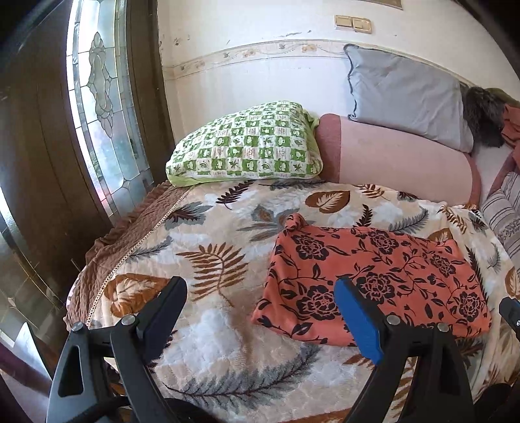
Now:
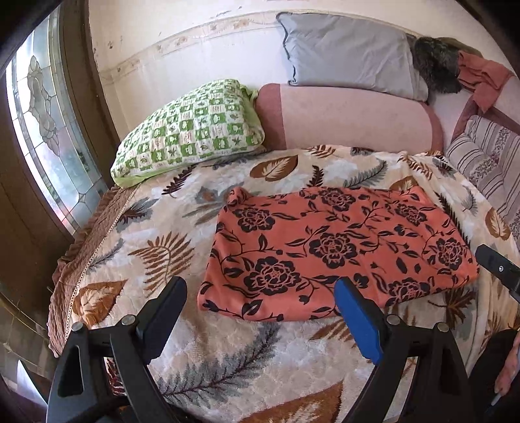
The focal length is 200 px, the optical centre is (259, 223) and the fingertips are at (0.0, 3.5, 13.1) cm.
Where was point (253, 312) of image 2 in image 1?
[302, 333]
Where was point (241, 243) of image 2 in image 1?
[297, 269]
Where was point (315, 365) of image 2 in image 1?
[343, 386]
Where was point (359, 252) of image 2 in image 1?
[396, 294]
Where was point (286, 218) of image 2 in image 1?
[338, 252]
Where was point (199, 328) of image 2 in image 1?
[246, 339]
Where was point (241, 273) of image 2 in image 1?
[294, 296]
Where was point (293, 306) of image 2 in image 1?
[338, 333]
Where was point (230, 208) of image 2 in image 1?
[289, 233]
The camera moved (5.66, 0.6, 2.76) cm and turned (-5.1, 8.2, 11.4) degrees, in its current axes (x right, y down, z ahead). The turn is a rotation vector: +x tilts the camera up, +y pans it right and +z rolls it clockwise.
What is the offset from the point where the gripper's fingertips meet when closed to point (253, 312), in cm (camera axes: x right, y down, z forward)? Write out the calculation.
Same point in image 1: (302, 333)
Lens distortion: too large to triangulate
Estimated depth ≈ 22.8 cm
Right of the camera ≈ -0.6 cm
Down from the camera ≈ 10.8 cm
Offset = (right, down, depth) − fingertips = (-0.6, 10.8, 22.8) − (0.0, 3.5, 13.1) = (-0.6, 7.3, 9.7) cm
Between the fingers? no
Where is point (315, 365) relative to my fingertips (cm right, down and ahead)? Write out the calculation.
Same point in image 1: (343, 386)
Lens distortion: too large to triangulate
Estimated depth ≈ 19.1 cm
Right of the camera ≈ 6.9 cm
Down from the camera ≈ 17.2 cm
Offset = (right, down, depth) − fingertips = (6.9, 17.2, 19.1) − (0.0, 3.5, 13.1) = (6.9, 13.7, 6.0) cm
Between the fingers? no
